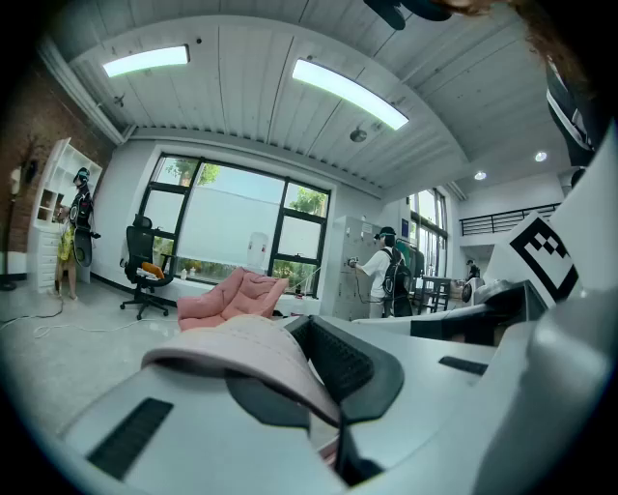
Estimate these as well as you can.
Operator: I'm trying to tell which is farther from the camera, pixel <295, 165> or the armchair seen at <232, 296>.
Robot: pixel <295, 165>
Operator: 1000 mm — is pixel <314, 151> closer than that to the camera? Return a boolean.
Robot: False
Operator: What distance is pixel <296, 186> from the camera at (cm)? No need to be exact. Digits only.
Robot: 292
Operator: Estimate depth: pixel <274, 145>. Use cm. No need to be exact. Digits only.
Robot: 232
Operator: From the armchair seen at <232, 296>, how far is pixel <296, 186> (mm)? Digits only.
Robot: 2424
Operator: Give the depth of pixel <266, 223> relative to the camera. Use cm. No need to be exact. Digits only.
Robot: 269
